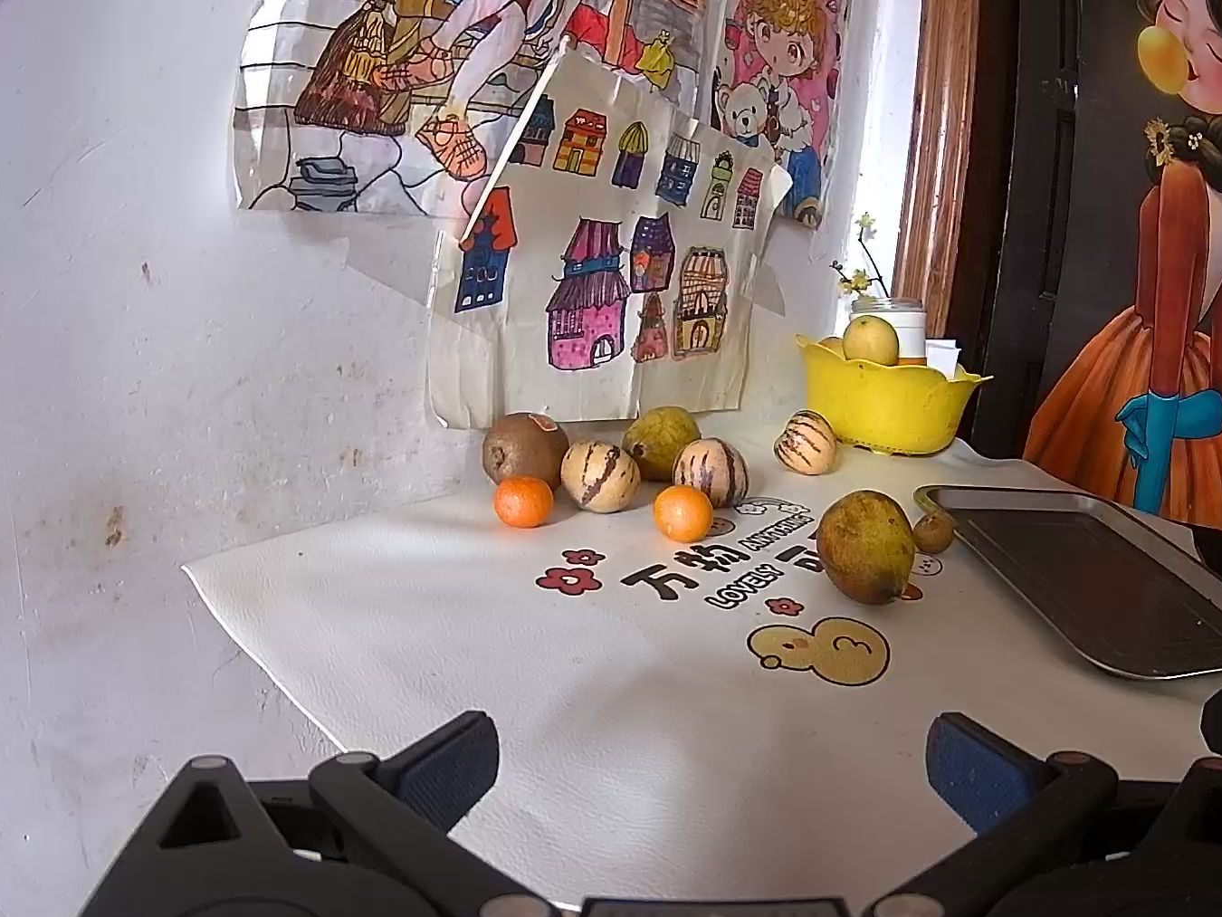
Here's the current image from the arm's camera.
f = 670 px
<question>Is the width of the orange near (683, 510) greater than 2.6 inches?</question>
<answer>No</answer>
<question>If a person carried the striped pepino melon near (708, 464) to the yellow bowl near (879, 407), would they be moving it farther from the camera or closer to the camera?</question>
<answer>Farther</answer>
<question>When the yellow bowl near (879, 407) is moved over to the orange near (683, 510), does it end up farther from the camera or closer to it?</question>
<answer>Closer</answer>
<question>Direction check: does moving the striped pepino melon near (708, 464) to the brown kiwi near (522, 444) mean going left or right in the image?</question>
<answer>Left</answer>
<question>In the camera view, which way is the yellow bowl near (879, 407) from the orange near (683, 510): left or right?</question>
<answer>Right</answer>
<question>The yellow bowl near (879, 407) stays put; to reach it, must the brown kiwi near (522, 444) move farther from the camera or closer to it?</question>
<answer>Farther</answer>
